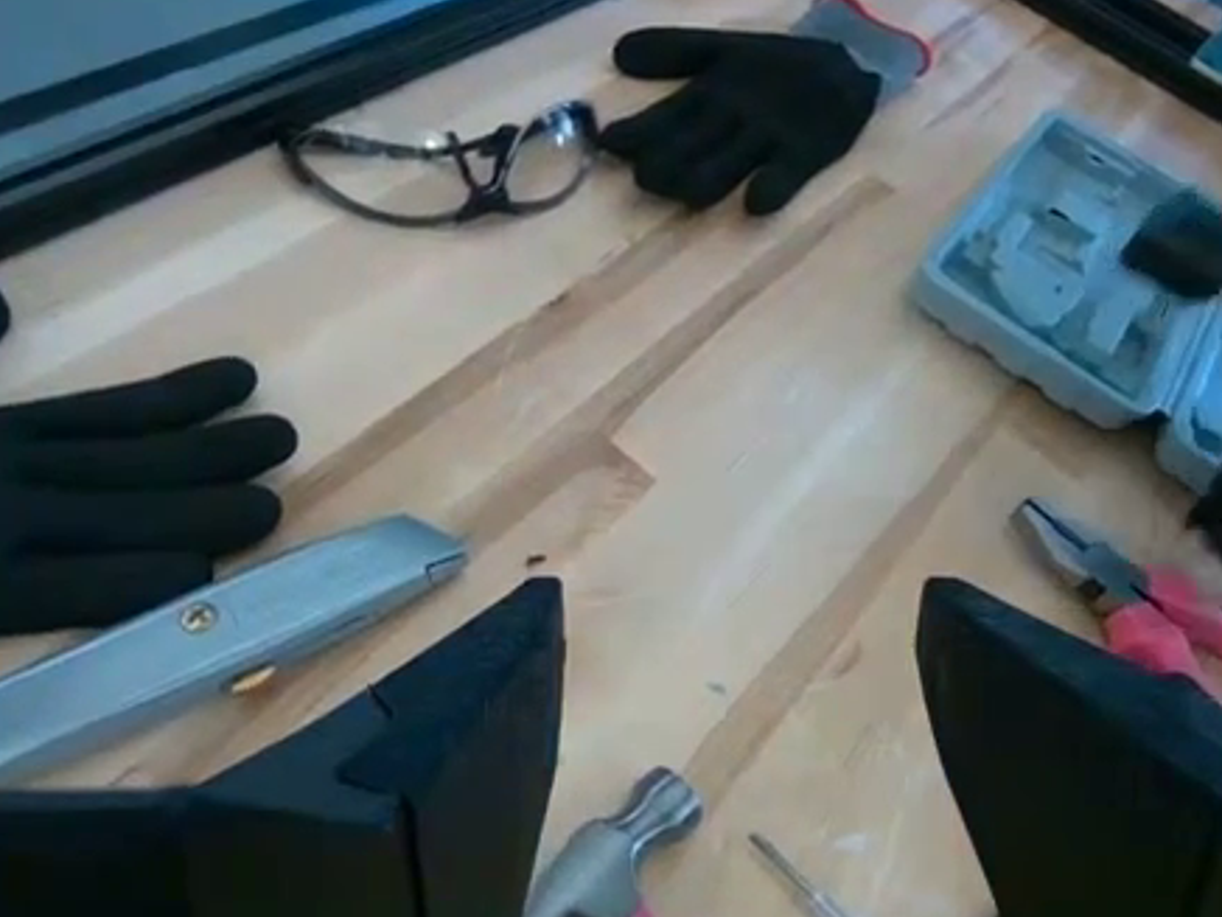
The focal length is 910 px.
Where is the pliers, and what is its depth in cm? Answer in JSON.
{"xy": [1150, 604], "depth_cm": 34.5}
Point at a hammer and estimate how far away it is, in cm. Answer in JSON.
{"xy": [584, 893], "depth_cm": 23.9}
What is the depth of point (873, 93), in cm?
49.7
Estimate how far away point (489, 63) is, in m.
0.458
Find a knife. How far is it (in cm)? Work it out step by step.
Location: (203, 649)
Endpoints: (163, 607), (202, 700)
Apparent span = √((202 − 163)² + (700 − 607)²) = 101 px
Physical span ≈ 2.8 cm
Distance from the camera = focal length × physical span / apparent span = 910 × 2.8 / 101 = 25.2 cm
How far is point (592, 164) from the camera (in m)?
0.432
